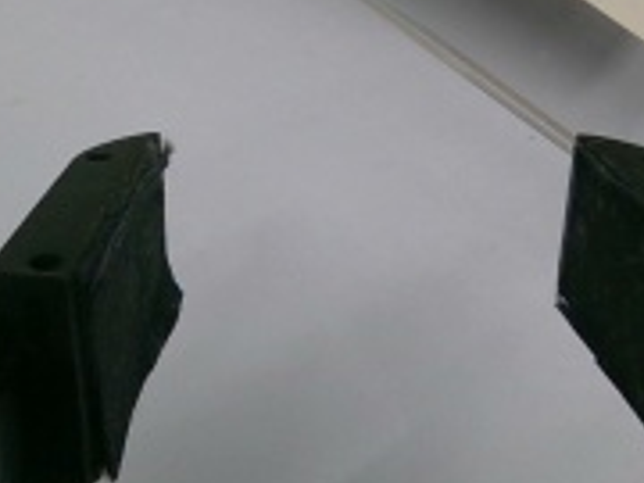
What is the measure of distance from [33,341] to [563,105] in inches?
7.21

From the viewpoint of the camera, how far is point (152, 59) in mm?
213

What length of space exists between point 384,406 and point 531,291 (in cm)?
4.7

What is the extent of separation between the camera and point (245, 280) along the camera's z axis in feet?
0.570

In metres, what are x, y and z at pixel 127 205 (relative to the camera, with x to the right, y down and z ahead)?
(-0.021, -0.004, 0.083)

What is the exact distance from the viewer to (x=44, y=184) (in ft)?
0.600

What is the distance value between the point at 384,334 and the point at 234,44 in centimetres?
10.0

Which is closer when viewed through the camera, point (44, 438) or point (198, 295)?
point (44, 438)

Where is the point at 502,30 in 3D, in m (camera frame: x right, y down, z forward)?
(0.056, -0.066, 0.239)

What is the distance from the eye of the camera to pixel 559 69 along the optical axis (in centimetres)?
23.0

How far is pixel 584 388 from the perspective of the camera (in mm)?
168

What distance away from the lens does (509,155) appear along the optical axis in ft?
0.677

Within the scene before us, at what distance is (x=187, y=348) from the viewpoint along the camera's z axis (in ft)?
0.532

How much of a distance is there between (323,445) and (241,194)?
0.064m

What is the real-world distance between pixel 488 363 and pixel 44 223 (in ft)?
0.371

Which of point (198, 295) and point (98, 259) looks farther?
point (198, 295)

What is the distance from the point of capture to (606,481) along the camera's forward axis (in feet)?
0.513

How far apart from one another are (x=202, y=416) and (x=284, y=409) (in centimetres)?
1.6

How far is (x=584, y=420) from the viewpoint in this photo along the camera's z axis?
0.537 feet

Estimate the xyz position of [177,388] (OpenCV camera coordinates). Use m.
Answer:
(-0.029, 0.029, 0.156)

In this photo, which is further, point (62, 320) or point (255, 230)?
point (255, 230)

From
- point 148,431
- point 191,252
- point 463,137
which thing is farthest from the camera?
point 463,137

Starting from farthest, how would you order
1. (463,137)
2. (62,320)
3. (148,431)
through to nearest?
(463,137)
(148,431)
(62,320)
